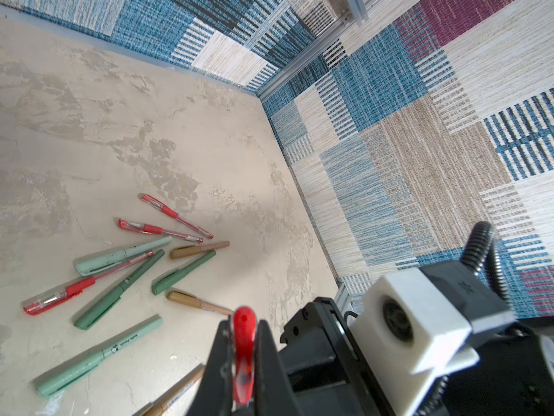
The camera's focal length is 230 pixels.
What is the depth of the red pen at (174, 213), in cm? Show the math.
Actual span ≈ 14.8 cm
Endpoints: (142, 195), (213, 236)
Apparent span = √((213 - 142)² + (236 - 195)²) = 82 px
Distance from the camera = focal length · actual span / apparent span = 230 · 14.8 / 82 = 41.5 cm
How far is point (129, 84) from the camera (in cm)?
44.7
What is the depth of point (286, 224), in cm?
69.8
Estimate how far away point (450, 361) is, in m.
0.108
